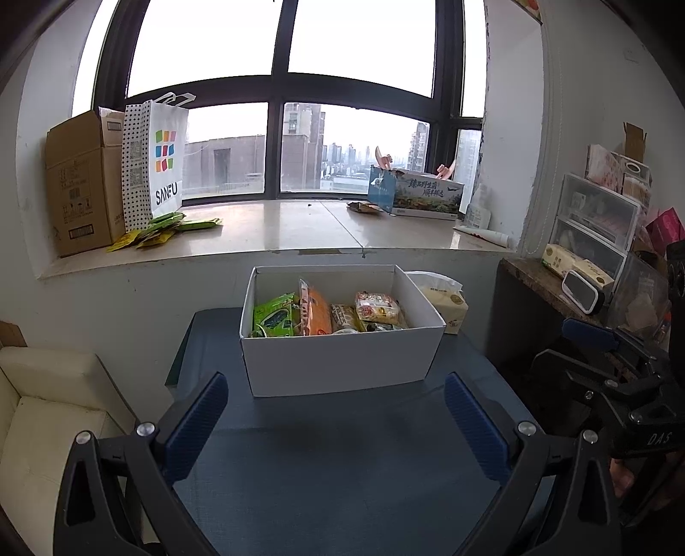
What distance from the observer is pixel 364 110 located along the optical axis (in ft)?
2.908

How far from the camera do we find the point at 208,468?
10.03 inches

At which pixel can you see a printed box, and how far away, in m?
(420,195), 0.855 m

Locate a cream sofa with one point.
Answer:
(47, 411)

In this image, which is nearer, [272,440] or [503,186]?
[272,440]

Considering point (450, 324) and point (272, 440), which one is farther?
point (450, 324)

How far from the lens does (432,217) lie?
3.002ft

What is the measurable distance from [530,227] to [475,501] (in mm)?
794

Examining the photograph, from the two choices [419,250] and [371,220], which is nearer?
[419,250]

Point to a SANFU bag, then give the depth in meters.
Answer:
(161, 163), 0.614 meters

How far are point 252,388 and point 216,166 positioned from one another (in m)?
0.904

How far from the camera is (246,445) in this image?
0.968ft

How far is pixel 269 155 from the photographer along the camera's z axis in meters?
0.885

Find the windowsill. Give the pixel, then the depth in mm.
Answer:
(300, 231), 636 mm

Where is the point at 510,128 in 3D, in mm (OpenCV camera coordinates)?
(584, -571, 609)

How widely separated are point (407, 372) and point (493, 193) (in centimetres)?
75.4

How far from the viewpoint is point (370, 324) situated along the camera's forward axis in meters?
0.432

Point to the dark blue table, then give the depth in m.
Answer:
[334,462], 0.290 m

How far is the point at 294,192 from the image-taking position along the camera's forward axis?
1.002 metres

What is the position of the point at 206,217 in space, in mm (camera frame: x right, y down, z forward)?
(-407, -248, 723)

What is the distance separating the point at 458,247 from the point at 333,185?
0.617 m

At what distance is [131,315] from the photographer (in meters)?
0.488

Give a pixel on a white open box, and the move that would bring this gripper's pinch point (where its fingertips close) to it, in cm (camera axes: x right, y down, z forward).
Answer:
(338, 359), offset (0.2, 5.1, 22.0)
